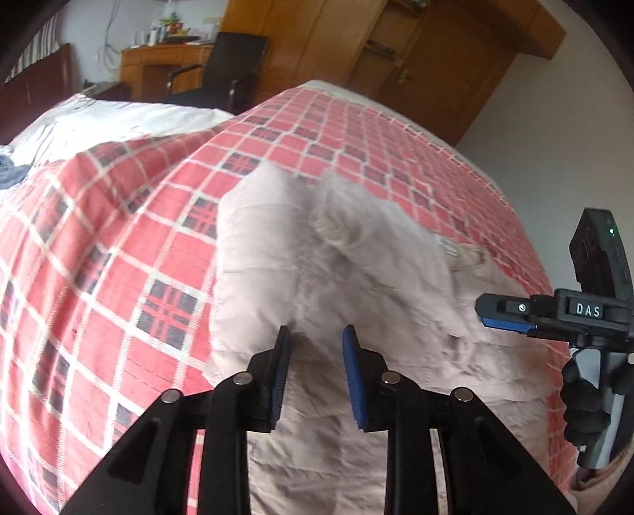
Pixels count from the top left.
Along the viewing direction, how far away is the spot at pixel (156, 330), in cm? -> 14.3 cm from the camera.
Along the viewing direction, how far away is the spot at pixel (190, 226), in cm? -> 20.0 cm from the camera.
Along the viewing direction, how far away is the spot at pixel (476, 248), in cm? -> 34.8 cm from the camera.
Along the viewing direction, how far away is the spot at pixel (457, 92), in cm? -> 167.6 cm from the camera.
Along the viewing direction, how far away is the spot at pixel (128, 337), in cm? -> 13.1 cm from the camera.
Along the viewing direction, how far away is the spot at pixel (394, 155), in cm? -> 46.4 cm from the camera.
